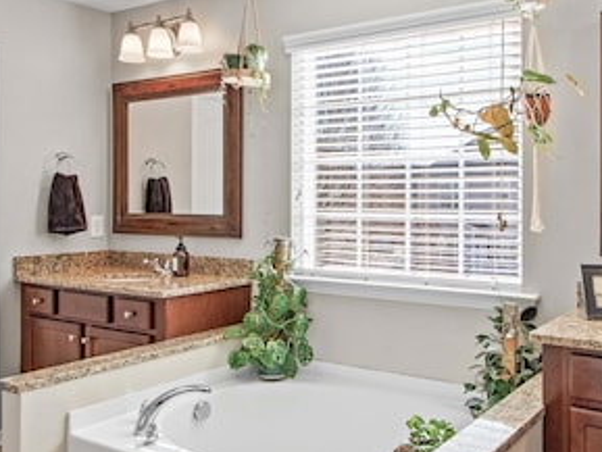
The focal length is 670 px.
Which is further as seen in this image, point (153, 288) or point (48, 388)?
point (153, 288)

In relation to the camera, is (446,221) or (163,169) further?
(163,169)

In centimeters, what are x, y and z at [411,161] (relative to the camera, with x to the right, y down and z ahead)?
(51, -29, 300)

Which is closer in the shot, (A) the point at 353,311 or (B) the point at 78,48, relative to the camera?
(A) the point at 353,311

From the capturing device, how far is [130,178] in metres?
4.26

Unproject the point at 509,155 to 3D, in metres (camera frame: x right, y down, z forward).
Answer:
(0.87, -0.29, 2.69)

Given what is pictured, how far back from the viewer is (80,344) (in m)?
3.58

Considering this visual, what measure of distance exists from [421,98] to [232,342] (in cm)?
146

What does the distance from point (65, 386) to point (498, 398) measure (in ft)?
5.29

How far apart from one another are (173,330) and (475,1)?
1.99 m

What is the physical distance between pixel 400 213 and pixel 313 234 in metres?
0.53

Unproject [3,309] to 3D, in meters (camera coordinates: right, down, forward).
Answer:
(-1.55, 0.43, 3.92)

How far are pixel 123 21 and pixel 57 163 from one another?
0.95 meters

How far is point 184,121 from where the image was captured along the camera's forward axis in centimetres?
393

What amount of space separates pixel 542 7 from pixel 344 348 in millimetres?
1792

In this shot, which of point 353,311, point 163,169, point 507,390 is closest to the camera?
point 507,390

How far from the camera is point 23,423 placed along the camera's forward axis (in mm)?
2557

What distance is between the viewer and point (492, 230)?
9.05 feet

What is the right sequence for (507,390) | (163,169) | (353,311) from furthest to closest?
(163,169), (353,311), (507,390)

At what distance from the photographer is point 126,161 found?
14.0 feet

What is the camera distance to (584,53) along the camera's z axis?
8.02 feet

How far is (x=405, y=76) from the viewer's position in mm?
2996

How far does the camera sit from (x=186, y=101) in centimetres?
392
